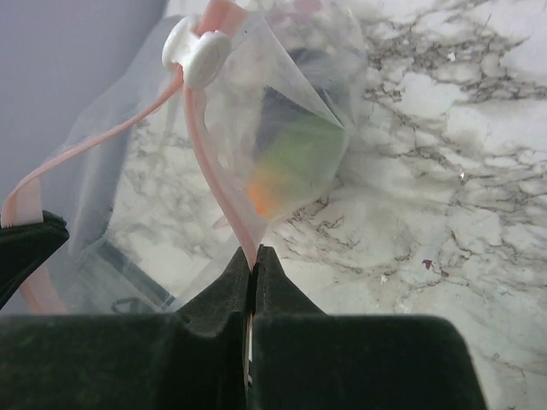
Let me know the depth of the surface at (100, 304). Use centimeters.
The photo places the surface at (100, 304) at a depth of 63.6 cm.

Which is nearer in depth, the surface at (322, 320) or the surface at (455, 78)?
From the camera's viewpoint, the closer of the surface at (322, 320) and the surface at (455, 78) is the surface at (322, 320).

which one closer to camera, the surface at (437, 301) or the surface at (263, 15)?
Of the two, the surface at (437, 301) and the surface at (263, 15), the one nearest the camera is the surface at (437, 301).

Find the distance between the surface at (391, 129) and the camera. Use centimeters.
Looking through the camera, the surface at (391, 129) is about 35.4 cm away.

From where this photo was taken, how far away is the surface at (442, 20) (centimeters)?
From where the picture was taken, the surface at (442, 20) is about 33.2 cm away.

